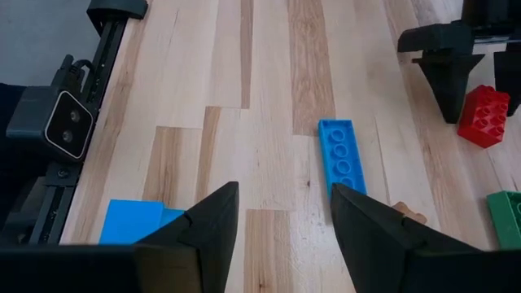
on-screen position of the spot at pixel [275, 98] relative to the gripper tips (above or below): Above
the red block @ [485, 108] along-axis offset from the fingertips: 17.8 centimetres
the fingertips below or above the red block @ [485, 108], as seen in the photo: Below
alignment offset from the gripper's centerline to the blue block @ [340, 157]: Right by 6.3 centimetres / down by 3.9 centimetres
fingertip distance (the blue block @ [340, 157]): 15.0 centimetres
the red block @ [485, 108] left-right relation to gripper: Right
